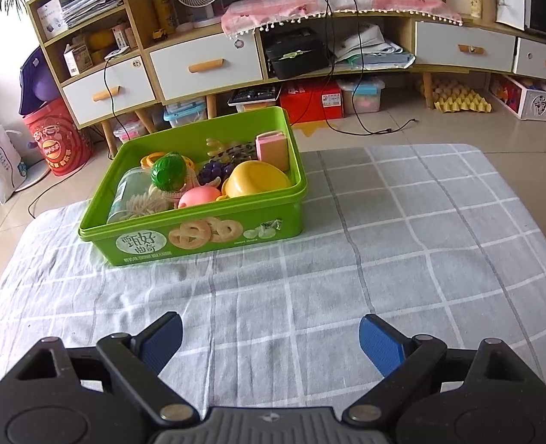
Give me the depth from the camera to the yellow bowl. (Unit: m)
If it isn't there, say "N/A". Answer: 0.319 m
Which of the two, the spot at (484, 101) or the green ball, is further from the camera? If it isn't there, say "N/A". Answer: The spot at (484, 101)
